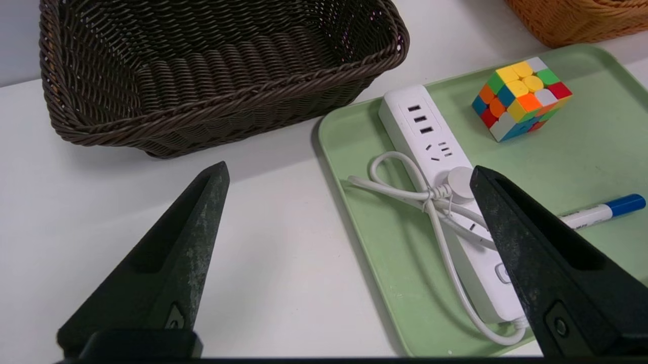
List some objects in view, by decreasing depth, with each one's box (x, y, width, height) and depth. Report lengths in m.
1. dark brown wicker basket: [40, 0, 369, 158], 0.369 m
2. green tray: [319, 45, 329, 311], 0.350 m
3. white power strip: [379, 85, 145, 238], 0.324 m
4. colorful Rubik's cube: [472, 57, 100, 85], 0.308 m
5. blue and white marker: [558, 194, 88, 36], 0.299 m

